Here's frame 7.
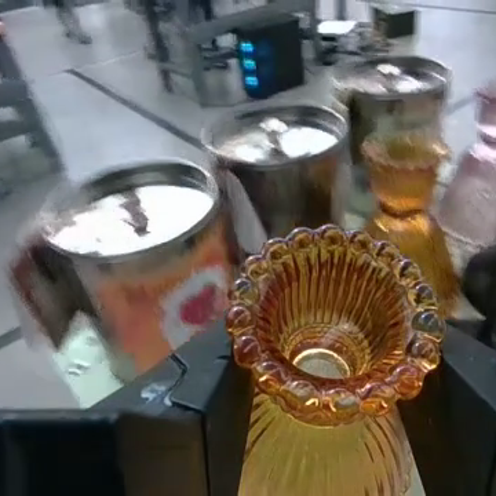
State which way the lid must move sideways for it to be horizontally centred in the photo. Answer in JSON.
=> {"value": "right"}
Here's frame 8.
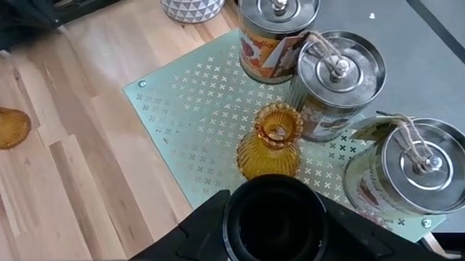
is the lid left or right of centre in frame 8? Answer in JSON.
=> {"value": "right"}
